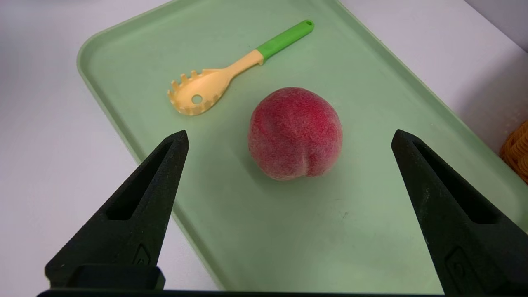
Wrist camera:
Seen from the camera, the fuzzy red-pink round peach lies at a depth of 17.2 cm.
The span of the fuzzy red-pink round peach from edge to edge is 6.7 cm.
